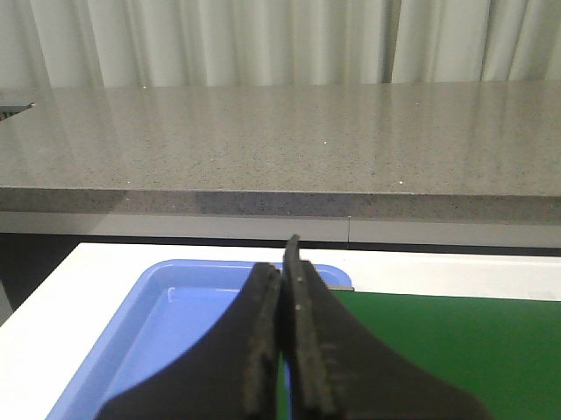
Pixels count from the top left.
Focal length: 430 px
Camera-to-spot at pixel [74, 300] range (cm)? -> approx. 54.6 cm
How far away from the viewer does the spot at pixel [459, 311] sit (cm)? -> approx. 40.7 cm
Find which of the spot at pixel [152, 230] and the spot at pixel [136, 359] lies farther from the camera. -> the spot at pixel [152, 230]
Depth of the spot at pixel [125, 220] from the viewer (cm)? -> approx. 64.8 cm
